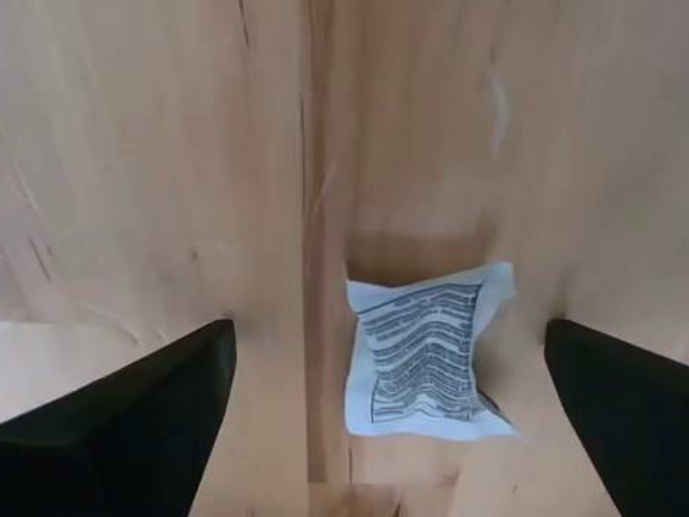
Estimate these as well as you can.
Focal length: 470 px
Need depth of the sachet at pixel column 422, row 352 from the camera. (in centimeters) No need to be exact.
Maybe 10 centimeters.
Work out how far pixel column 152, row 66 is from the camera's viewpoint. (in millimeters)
Approximately 80 millimeters.
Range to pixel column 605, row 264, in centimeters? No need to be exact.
Estimated at 10 centimeters.
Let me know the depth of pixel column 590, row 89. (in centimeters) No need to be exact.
Approximately 8 centimeters.
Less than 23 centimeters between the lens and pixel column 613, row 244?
yes
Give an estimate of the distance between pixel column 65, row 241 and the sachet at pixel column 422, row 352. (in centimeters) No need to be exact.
roughly 8 centimeters
